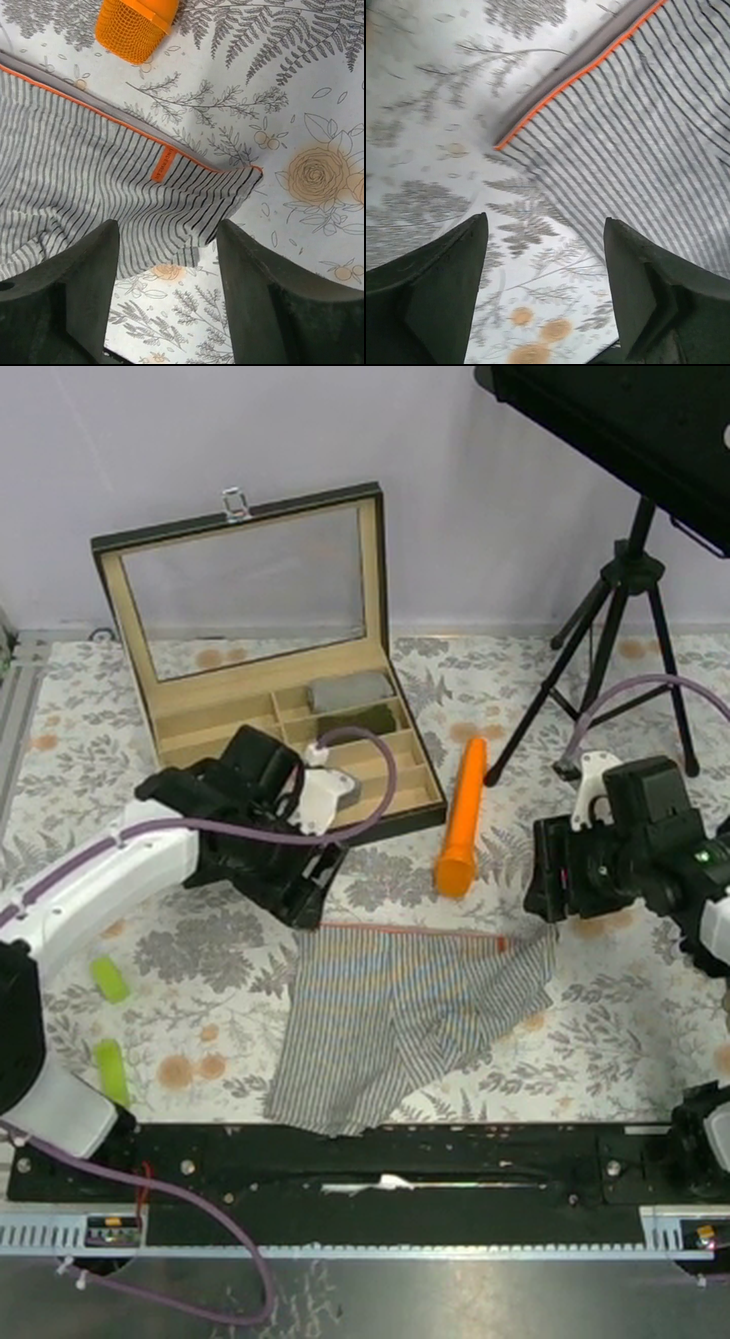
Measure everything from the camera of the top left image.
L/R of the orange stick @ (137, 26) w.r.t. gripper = left
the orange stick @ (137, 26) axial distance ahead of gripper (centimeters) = 12.7
